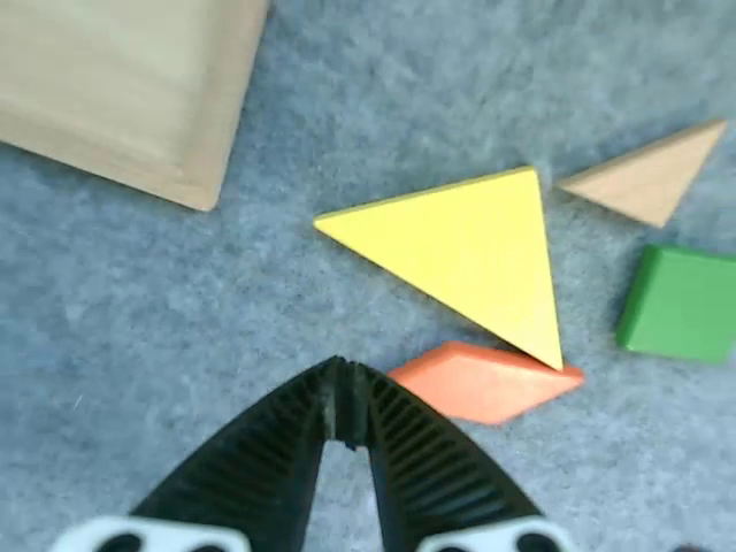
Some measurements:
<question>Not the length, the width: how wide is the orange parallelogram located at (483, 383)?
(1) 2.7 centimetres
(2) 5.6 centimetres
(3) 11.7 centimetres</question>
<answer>(1) 2.7 centimetres</answer>
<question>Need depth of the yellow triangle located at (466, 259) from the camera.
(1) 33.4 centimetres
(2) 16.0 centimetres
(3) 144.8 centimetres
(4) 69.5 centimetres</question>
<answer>(2) 16.0 centimetres</answer>
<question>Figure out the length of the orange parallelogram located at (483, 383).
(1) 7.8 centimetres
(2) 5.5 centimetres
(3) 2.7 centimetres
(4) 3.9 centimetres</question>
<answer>(2) 5.5 centimetres</answer>
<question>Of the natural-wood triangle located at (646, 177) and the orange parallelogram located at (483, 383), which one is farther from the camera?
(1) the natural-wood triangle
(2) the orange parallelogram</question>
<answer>(2) the orange parallelogram</answer>
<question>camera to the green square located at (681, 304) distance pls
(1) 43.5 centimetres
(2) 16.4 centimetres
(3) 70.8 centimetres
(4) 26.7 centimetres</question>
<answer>(2) 16.4 centimetres</answer>
